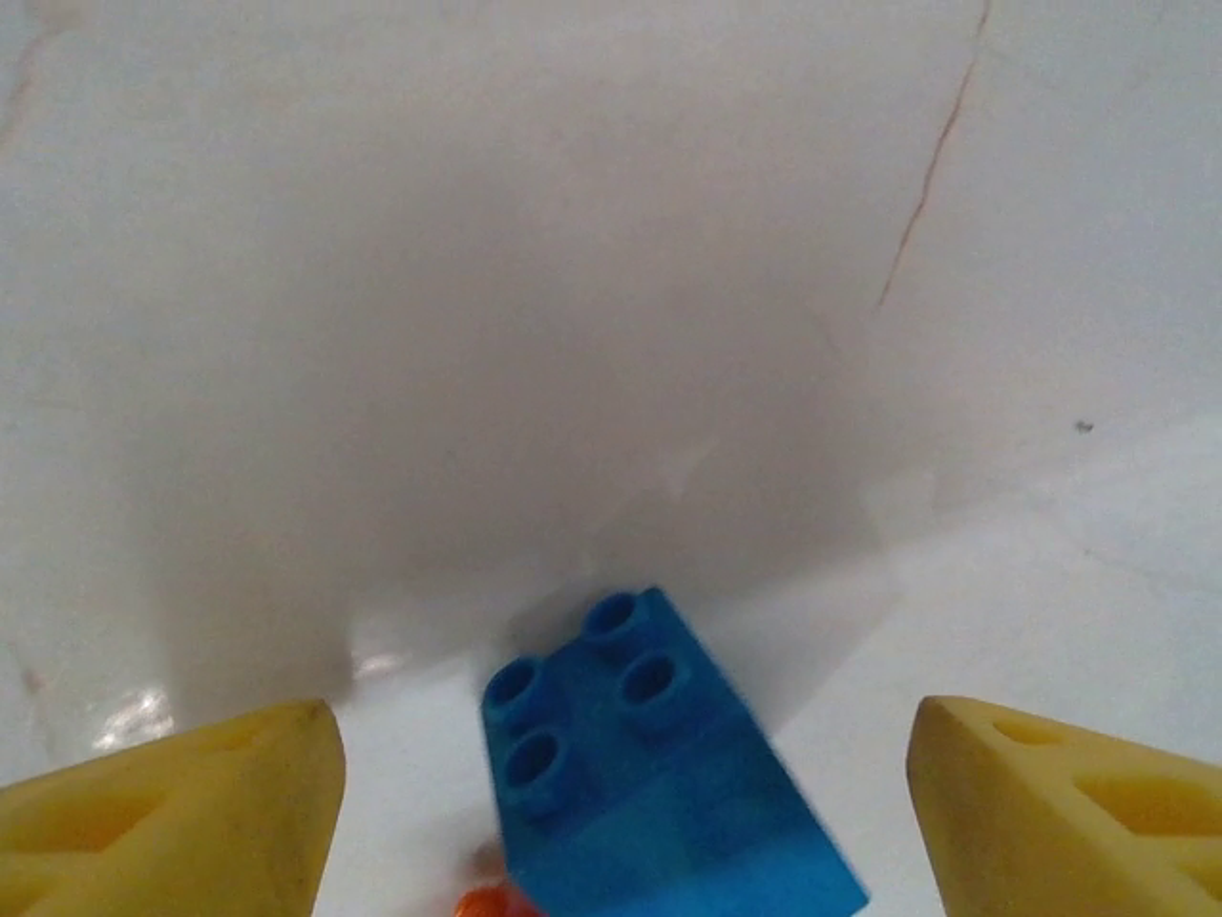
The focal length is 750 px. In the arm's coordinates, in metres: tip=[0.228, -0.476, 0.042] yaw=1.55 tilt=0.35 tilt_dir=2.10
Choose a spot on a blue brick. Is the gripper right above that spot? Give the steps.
Blue brick: at (650, 774)
Spot straight below the gripper: (624, 736)
Error right in the picture ≈ -0.001 m
Error up in the picture ≈ 0.005 m (measured parallel to the ground, though from here the point appears below the landing spot)
Picture right, in the arm's axes = (cos(yaw), sin(yaw)) = (cos(1.55), sin(1.55)) = (0.021, 1.000)
Picture up, in the arm's axes = (-sin(yaw), cos(yaw)) = (-1.000, 0.021)
Move = error right · picture right + error up · picture up = -0.001 · (0.021, 1.000) + 0.005 · (-1.000, 0.021) = (-0.005, -0.001) m
Goal = tip + move = (0.228, -0.476) + (-0.005, -0.001) = (0.223, -0.477) m
Distance to move = √((-0.005)² + (-0.001)²) = 0.005 m
Lined up (within 0.02 m)? 0.005 < 0.02, so yes
